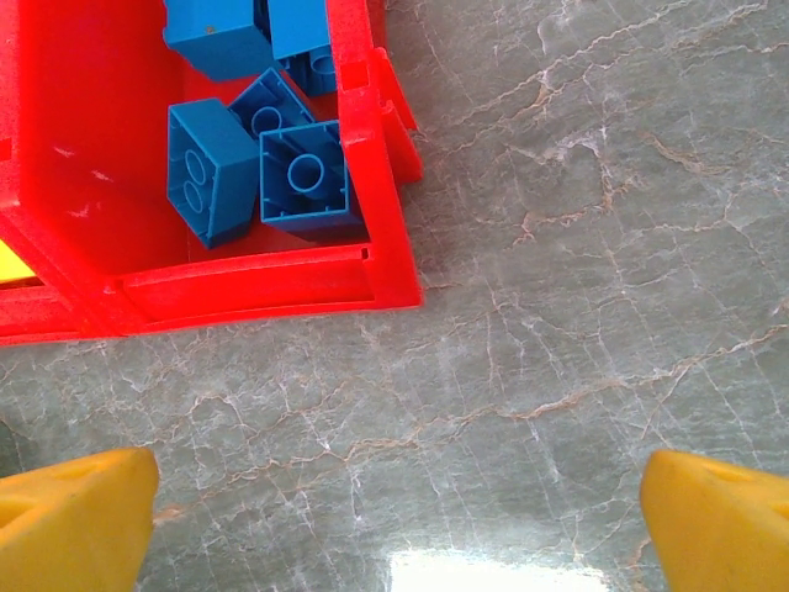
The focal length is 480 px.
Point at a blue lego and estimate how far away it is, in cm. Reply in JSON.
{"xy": [215, 157], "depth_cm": 16.4}
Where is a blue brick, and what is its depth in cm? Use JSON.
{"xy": [223, 36], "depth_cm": 18.7}
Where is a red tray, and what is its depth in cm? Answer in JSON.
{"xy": [91, 74], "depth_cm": 17.2}
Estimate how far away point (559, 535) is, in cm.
17.4
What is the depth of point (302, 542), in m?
0.197
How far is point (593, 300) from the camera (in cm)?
17.7
